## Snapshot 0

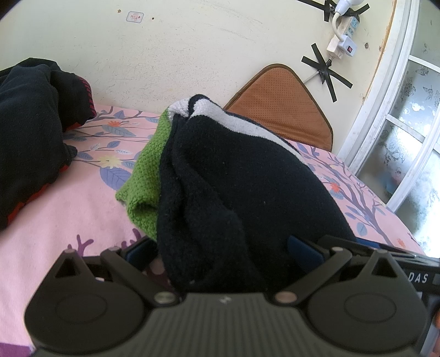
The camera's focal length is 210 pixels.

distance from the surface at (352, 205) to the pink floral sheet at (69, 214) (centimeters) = 43.2
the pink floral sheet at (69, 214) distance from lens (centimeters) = 13.6
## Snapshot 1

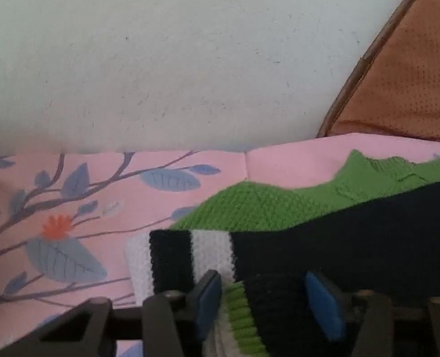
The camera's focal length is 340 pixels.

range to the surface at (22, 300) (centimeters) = 15.9
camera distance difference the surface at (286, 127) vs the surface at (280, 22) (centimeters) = 5.5
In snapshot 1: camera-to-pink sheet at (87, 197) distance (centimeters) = 24.4
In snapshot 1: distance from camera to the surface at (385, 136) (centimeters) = 29.1
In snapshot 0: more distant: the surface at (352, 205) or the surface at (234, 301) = surface at (352, 205)
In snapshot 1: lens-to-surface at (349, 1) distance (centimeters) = 24.5
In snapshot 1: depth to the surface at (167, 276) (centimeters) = 15.4
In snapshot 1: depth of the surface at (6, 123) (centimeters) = 27.1
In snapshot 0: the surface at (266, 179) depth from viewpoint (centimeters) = 15.7
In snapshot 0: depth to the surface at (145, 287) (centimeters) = 6.4
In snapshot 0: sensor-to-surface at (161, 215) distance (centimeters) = 10.8
